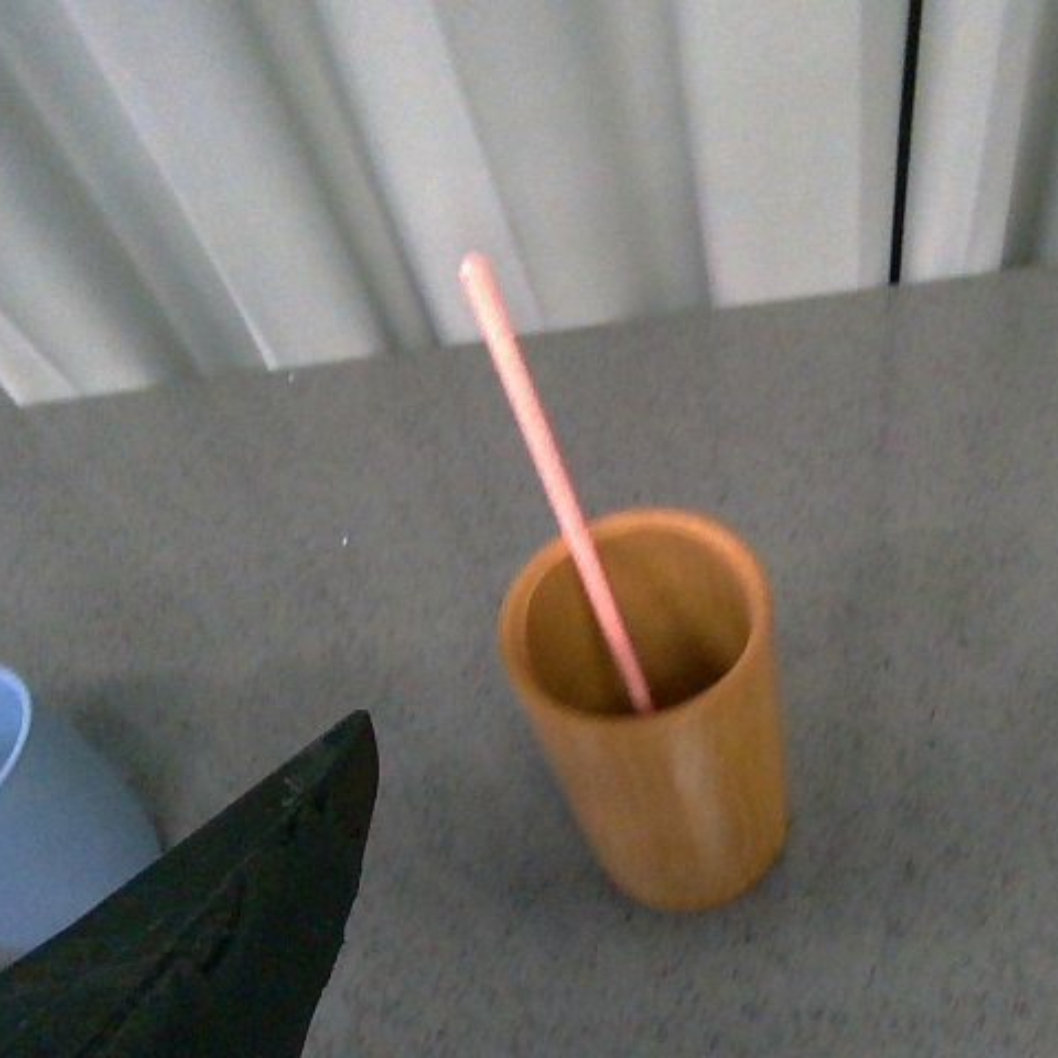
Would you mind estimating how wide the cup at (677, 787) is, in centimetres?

7.5

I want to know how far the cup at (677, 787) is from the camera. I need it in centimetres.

25.7

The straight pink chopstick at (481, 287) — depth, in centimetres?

25.3

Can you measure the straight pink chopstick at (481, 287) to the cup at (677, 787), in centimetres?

15.6

